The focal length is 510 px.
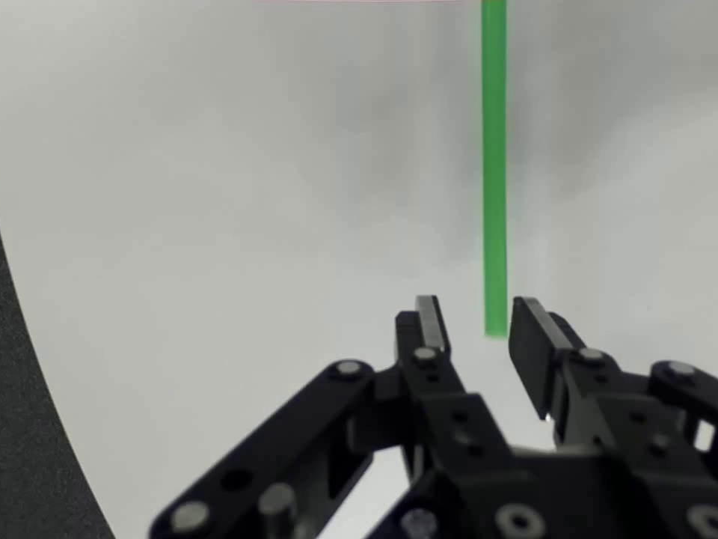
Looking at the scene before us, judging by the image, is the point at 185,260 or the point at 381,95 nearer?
the point at 381,95

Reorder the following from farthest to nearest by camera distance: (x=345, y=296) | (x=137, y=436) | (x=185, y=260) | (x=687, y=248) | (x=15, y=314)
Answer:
1. (x=15, y=314)
2. (x=137, y=436)
3. (x=185, y=260)
4. (x=345, y=296)
5. (x=687, y=248)

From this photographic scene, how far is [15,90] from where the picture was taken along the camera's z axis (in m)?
0.260

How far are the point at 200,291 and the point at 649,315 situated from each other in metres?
0.200

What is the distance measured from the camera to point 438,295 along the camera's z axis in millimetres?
216

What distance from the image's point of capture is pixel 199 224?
0.807 ft

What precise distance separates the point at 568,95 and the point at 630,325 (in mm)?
89

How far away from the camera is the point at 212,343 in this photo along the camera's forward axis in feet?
0.870

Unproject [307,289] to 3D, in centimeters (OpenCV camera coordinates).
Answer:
(-2.3, 0.9, 23.7)

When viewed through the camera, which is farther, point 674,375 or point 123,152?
point 123,152

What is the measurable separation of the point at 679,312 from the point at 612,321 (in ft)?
0.076

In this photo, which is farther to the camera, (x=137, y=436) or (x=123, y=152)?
(x=137, y=436)

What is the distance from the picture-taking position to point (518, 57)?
0.179 m

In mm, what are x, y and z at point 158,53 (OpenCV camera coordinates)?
(-88, -94, 227)

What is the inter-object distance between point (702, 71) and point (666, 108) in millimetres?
14

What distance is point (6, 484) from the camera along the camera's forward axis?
168.2 centimetres

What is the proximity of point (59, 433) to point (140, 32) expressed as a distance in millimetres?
1612

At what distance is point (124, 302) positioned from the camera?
0.910 ft

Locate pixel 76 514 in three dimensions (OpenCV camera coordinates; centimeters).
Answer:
(-87.0, 75.7, 161.4)

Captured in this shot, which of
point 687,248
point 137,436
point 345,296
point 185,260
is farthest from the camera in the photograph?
point 137,436

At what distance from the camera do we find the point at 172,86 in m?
0.229

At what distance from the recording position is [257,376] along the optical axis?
262 mm

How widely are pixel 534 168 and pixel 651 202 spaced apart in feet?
0.138
